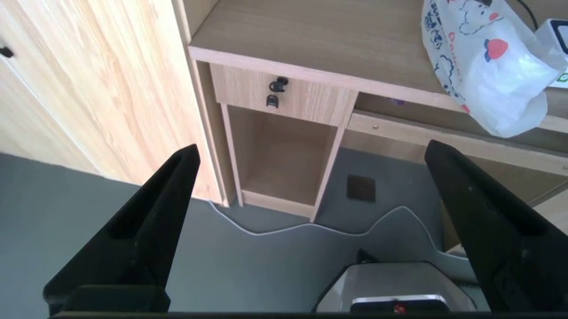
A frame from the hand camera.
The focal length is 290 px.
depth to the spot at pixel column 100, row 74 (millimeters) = 604
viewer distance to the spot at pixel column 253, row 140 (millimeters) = 942
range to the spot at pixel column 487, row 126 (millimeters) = 419
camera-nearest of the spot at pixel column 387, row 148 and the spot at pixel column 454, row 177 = spot at pixel column 454, row 177
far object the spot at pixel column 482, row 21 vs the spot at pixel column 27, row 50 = spot at pixel column 27, row 50
